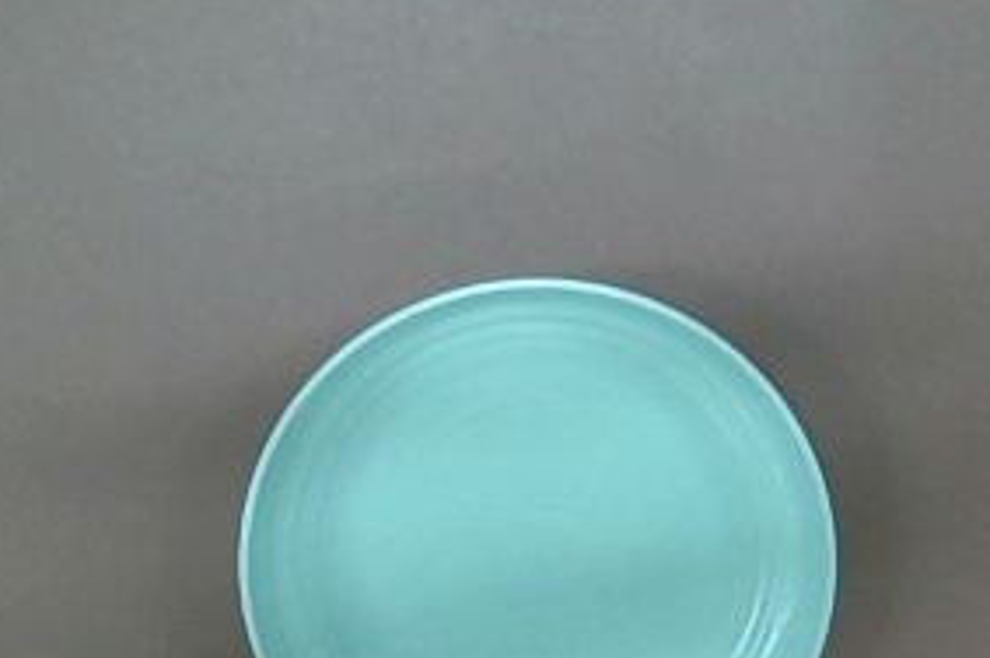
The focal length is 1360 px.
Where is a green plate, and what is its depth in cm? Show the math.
Pixel: (536, 558)
Edge pixels: (239, 563), (834, 563)
Size in pixels = 834 - 239 = 595 px
Physical size ≈ 19.9 cm
Distance from the camera = focal length × physical size / size in pixels = 1360 × 19.9 / 595 = 45.5 cm
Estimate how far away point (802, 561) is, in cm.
46.1
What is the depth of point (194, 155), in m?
0.436
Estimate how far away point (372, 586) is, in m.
0.472
